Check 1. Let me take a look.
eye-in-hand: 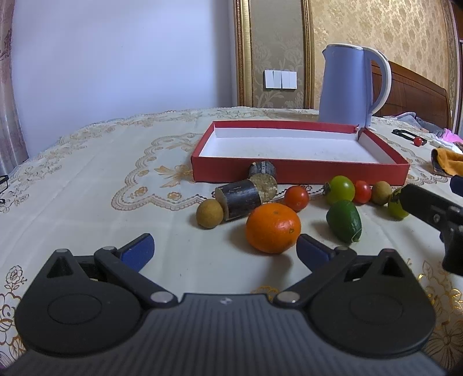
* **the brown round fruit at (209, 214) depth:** 19 cm
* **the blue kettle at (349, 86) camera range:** 43 cm
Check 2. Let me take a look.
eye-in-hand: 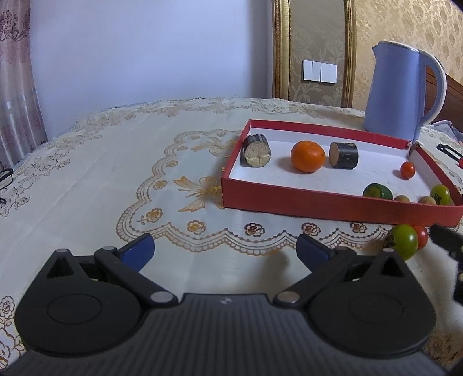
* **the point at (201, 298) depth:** 6 cm
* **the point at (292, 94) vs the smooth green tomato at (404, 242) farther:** the point at (292, 94)
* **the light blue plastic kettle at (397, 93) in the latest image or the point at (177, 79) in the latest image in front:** the light blue plastic kettle at (397, 93) in the latest image
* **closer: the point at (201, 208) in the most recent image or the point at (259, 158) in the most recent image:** the point at (201, 208) in the most recent image
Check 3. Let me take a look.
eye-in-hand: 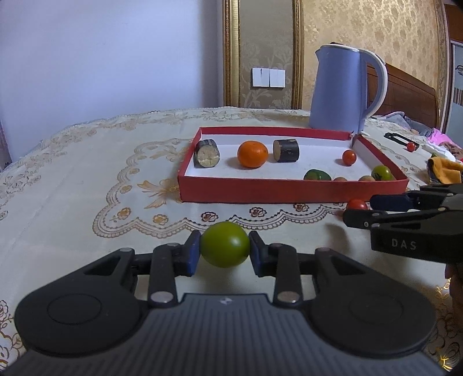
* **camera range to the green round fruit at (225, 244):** 13 cm
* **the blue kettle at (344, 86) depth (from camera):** 41 cm
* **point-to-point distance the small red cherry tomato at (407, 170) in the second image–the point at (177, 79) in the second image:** 90 cm
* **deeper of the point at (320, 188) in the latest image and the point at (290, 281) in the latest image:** the point at (320, 188) in the latest image
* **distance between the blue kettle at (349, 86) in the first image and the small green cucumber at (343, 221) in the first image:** 42 cm
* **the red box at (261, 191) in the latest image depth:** 23 cm
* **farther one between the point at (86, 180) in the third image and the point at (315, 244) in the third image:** the point at (86, 180) in the third image
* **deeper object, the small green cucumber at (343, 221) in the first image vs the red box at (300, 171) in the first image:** the red box
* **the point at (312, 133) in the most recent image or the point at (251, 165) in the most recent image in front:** the point at (251, 165) in the most recent image
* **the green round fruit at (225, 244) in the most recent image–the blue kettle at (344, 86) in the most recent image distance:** 48 cm
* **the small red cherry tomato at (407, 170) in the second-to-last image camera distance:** 23 cm
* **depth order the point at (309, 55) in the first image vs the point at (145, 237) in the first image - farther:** the point at (309, 55) in the first image
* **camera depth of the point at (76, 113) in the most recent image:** 80 cm
